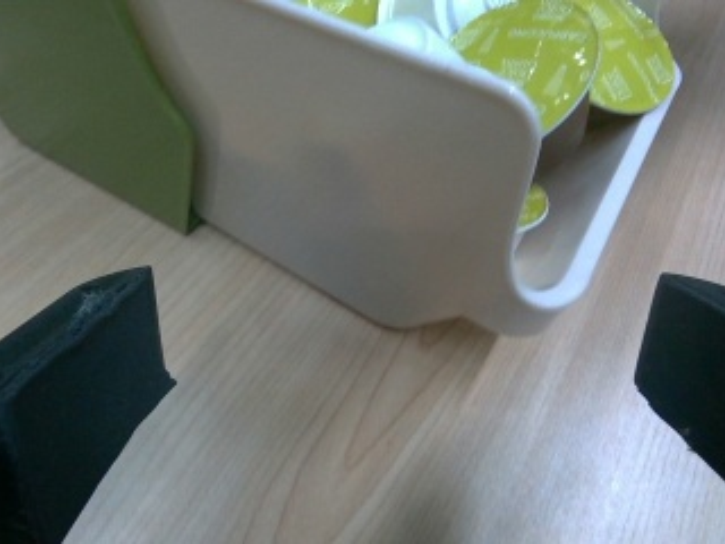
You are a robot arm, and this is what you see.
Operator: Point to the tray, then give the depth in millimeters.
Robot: (350, 171), 122 millimeters
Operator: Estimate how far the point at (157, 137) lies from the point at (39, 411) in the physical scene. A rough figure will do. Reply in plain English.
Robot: The distance separating the point at (39, 411) and the point at (157, 137) is roughly 118 millimeters.
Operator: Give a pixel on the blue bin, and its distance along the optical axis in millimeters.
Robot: The camera can't see the blue bin from here.
